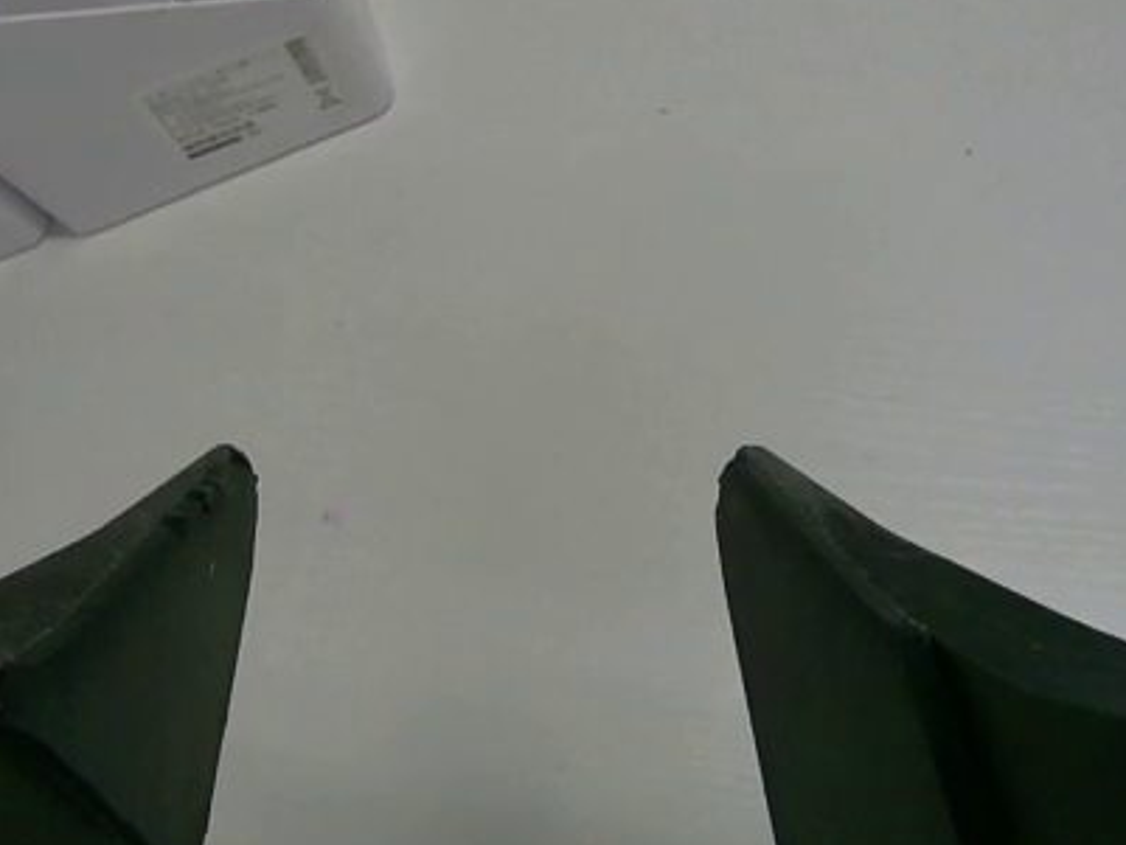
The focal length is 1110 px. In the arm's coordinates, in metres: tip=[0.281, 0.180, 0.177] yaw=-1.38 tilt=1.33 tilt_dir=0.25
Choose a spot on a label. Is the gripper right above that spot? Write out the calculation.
Label: at (214, 110)
Spot straight below the gripper: (670, 688)
Gap right in the picture ≈ -0.142 m
Gap up in the picture ≈ 0.200 m
Picture right, in the arm's axes = (cos(yaw), sin(yaw)) = (cos(-1.38), sin(-1.38)) = (0.190, -0.982)
Picture up, in the arm's axes = (-sin(yaw), cos(yaw)) = (0.982, 0.190)
Move = gap right × picture right + gap up × picture up = -0.142 × (0.190, -0.982) + 0.200 × (0.982, 0.190) = (0.169, 0.177) m
Goal = tip + move = (0.281, 0.180) + (0.169, 0.177) = (0.450, 0.357) m
Distance to move = √(0.169² + 0.177²) = 0.245 m
Lined up (within 0.02 m)? 0.245 ≥ 0.02, so no
